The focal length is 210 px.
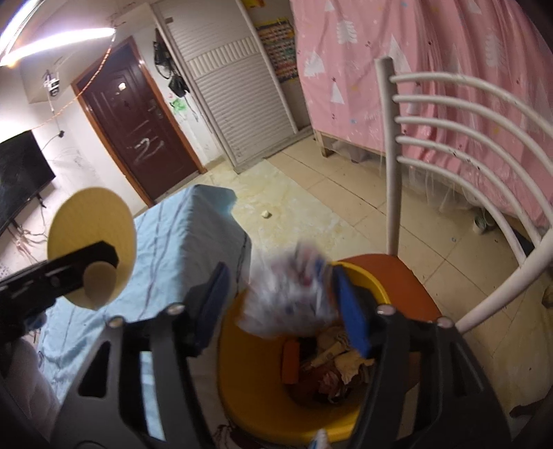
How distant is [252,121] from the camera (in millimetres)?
1874

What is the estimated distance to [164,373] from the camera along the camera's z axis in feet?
0.138

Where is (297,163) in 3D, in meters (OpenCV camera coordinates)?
(0.146, -0.471, 1.817)

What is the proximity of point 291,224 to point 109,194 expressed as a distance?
1236 mm

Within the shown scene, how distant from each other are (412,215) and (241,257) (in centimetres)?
101.0

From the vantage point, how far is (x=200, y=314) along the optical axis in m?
0.073

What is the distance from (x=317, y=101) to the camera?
133.2 centimetres

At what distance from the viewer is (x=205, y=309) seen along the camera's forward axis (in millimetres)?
78

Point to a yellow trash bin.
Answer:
[249, 397]

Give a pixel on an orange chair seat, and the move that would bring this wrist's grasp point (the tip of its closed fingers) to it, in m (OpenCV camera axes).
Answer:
[408, 280], offset (0.281, 0.101, 0.265)

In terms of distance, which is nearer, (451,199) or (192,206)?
(192,206)

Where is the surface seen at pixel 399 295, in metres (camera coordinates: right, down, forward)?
(0.248, 0.162, 0.374)

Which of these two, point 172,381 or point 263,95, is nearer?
point 172,381

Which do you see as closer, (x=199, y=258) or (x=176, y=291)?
(x=176, y=291)

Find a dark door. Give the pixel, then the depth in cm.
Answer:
(138, 131), 194.3 cm

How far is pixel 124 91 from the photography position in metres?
1.616

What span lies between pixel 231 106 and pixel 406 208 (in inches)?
64.76

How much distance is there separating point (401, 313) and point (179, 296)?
0.178 m

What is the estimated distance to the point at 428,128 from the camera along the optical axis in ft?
2.376

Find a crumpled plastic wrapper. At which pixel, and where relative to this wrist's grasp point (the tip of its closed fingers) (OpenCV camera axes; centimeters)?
(287, 294), offset (0.2, 0.1, -2.8)

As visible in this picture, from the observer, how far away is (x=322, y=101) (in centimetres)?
128.2
